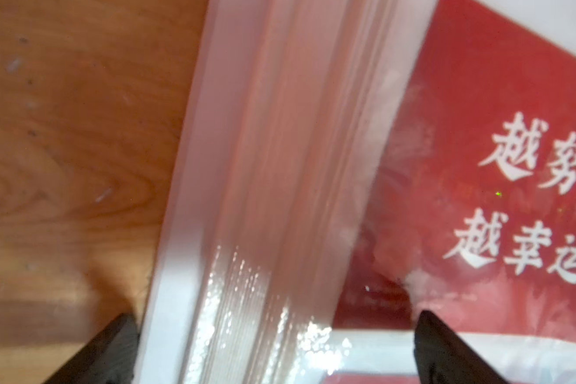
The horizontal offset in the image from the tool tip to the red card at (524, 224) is 0.092 m right.
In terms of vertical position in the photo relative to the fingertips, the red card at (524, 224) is further up.
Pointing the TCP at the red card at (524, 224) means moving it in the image up.
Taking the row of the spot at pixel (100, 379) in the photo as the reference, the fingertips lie above it.
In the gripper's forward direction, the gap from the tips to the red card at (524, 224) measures 0.023 m.
